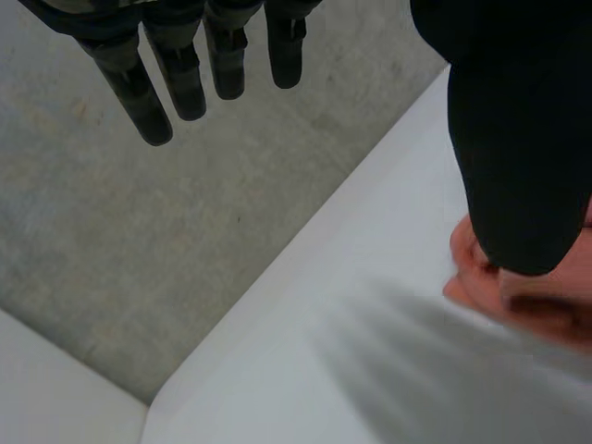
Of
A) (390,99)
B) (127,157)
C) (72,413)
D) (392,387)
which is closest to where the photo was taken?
(392,387)

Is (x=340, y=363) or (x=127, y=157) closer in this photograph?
(x=340, y=363)

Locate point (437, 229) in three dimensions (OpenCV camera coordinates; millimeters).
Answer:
(129, 4, 331)

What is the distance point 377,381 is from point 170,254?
47.7 centimetres

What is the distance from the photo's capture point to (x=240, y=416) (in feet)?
1.184

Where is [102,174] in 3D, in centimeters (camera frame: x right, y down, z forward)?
(-32.2, -8.4, 59.7)

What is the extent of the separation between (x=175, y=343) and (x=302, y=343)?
0.375m

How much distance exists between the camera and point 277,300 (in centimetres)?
51.1

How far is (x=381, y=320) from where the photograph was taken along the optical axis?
300mm

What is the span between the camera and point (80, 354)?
2.021 feet

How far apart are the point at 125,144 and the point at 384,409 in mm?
563

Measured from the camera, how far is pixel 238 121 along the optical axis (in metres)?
0.644

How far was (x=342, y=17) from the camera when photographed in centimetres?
67.1

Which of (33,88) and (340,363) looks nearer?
(340,363)

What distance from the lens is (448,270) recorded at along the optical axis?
11.10 inches

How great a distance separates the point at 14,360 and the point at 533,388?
61.9cm

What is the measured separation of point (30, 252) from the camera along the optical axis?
582 millimetres

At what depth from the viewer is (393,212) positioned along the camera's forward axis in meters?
0.429

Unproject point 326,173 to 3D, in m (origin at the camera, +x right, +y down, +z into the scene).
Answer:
(0.056, -0.099, 0.694)

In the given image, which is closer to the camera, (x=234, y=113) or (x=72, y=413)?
(x=72, y=413)

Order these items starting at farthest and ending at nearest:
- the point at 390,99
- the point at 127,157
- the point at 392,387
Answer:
the point at 390,99
the point at 127,157
the point at 392,387

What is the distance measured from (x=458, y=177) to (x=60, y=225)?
595mm

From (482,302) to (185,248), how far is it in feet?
1.711
